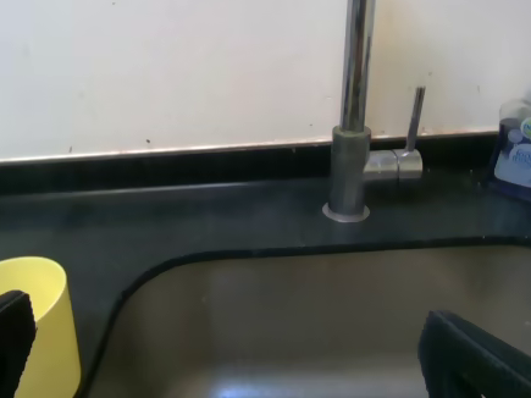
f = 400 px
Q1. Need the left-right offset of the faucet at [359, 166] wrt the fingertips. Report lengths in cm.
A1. 12.5 cm to the right

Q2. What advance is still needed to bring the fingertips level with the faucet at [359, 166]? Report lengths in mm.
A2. 282 mm

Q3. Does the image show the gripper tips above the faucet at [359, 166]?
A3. no

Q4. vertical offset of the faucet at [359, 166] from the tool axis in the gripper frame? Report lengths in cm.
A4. 9.9 cm down

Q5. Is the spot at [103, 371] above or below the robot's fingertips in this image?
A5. below

